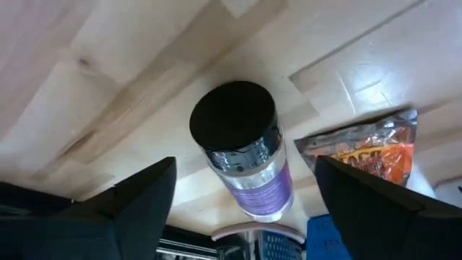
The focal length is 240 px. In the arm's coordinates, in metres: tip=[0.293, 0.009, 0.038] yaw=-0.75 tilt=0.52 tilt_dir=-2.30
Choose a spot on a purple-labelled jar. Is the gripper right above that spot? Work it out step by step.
Purple-labelled jar: pixel (242, 147)
Going straight down, the gripper lands at: (252, 161)
Offset right in the picture: about -0.005 m
Offset up in the picture: about 0.011 m
Picture right, in the arm's axes = (cos(yaw), sin(yaw)) = (cos(-0.75), sin(-0.75)) = (0.732, -0.682)
Picture up, in the arm's axes = (-sin(yaw), cos(yaw)) = (0.682, 0.732)
Move = offset right * picture right + offset up * picture up = -0.005 * (0.732, -0.682) + 0.011 * (0.682, 0.732) = (0.004, 0.011) m
Target = tip + move = (0.293, 0.009) + (0.004, 0.011) = (0.297, 0.020) m
Distance to move = sqrt(0.004^2 + 0.011^2) = 0.012 m
Lined up (within 0.02 m)? 0.012 < 0.02, so yes
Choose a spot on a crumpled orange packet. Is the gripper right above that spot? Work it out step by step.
Crumpled orange packet: pixel (368, 151)
Going straight down, the gripper lands at: (252, 161)
Offset right in the picture: about 0.095 m
Offset up in the picture: about -0.051 m (measured in the arm's xy plane; from this camera angle, the point appears above the landing spot)
Picture right, in the arm's axes = (cos(yaw), sin(yaw)) = (cos(-0.75), sin(-0.75)) = (0.732, -0.682)
Picture up, in the arm's axes = (-sin(yaw), cos(yaw)) = (0.682, 0.732)
Move = offset right * picture right + offset up * picture up = 0.095 * (0.732, -0.682) + (-0.051) * (0.682, 0.732) = (0.035, -0.102) m
Target = tip + move = (0.293, 0.009) + (0.035, -0.102) = (0.328, -0.093) m
Distance to move = sqrt(0.035^2 + (-0.102)^2) = 0.108 m
Lined up (within 0.02 m)? 0.108 >= 0.02, so no
